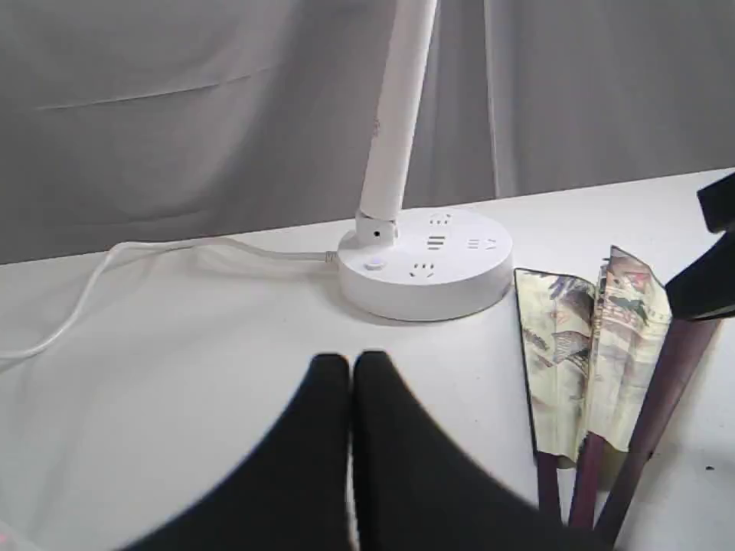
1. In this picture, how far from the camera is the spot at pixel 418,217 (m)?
Roughly 0.621 m
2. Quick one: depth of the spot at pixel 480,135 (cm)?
Roughly 125.9 cm
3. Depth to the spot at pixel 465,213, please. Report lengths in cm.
Roughly 62.3 cm
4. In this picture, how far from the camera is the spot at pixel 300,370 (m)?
Roughly 0.485 m
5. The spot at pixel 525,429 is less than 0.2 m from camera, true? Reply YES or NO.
NO
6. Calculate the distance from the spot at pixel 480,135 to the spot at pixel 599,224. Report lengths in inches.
Roughly 25.7 in
